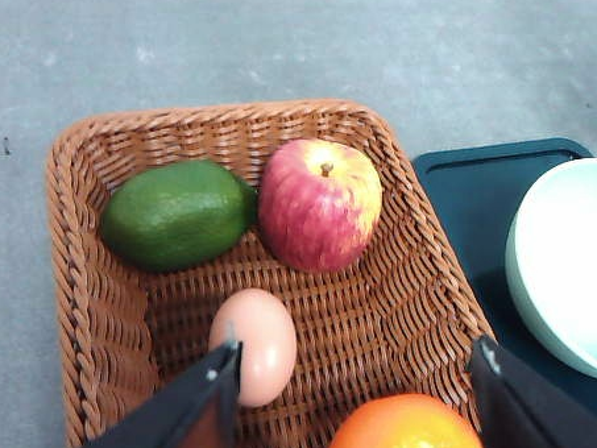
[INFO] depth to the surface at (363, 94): 19.2 in
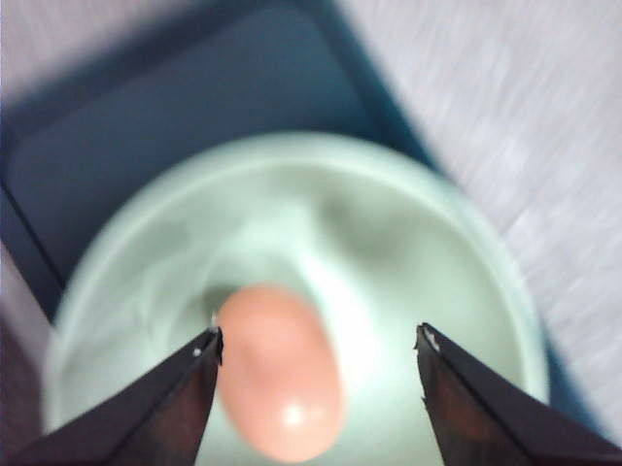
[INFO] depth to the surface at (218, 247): 6.8 in
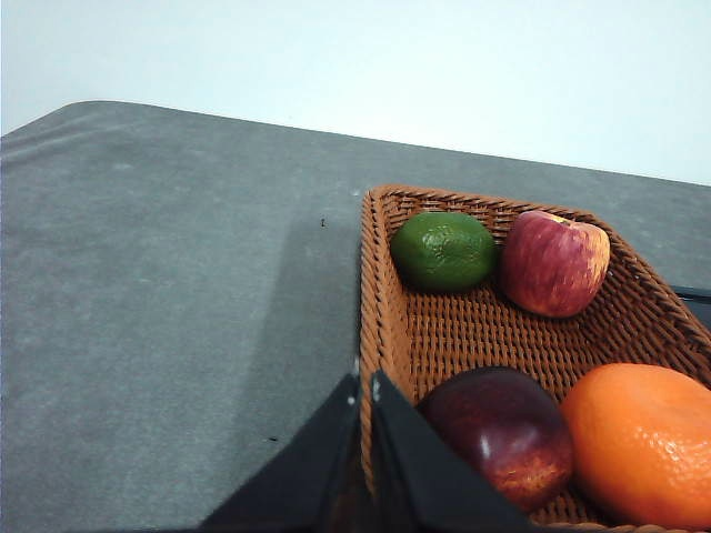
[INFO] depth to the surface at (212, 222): 17.4 in
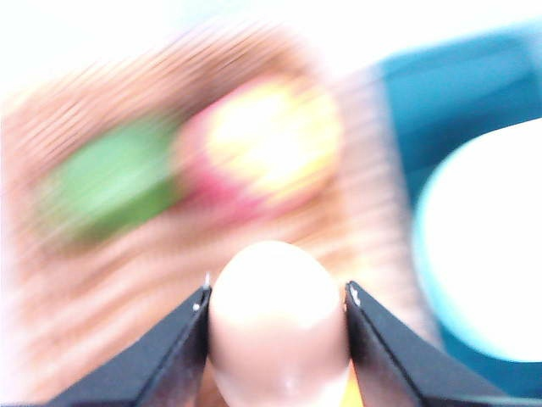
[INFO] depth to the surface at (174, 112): 9.5 in
